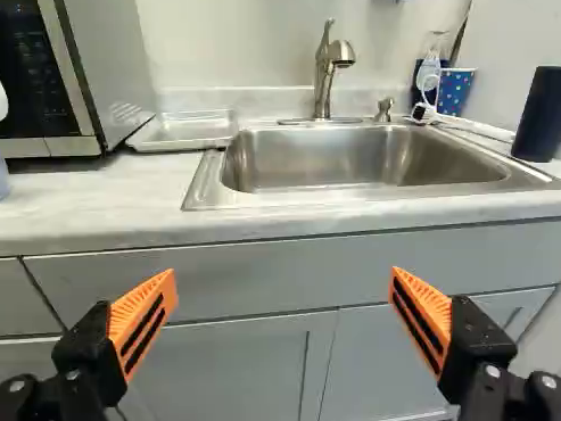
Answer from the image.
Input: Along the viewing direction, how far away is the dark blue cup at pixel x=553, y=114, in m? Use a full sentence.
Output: The range from the camera to the dark blue cup at pixel x=553, y=114 is 0.481 meters.
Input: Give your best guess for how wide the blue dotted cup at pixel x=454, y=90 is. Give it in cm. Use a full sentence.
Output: The estimated width of the blue dotted cup at pixel x=454, y=90 is 8.1 centimeters.
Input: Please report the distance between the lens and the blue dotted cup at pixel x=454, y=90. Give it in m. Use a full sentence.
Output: Measured from the camera, the blue dotted cup at pixel x=454, y=90 is 0.744 meters away.
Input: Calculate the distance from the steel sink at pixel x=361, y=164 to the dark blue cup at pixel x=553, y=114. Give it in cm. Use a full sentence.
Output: The steel sink at pixel x=361, y=164 and the dark blue cup at pixel x=553, y=114 sit about 43.2 centimeters from each other.
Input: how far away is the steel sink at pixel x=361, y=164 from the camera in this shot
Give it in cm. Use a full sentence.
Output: In this image, the depth of the steel sink at pixel x=361, y=164 is roughly 83.3 centimeters.
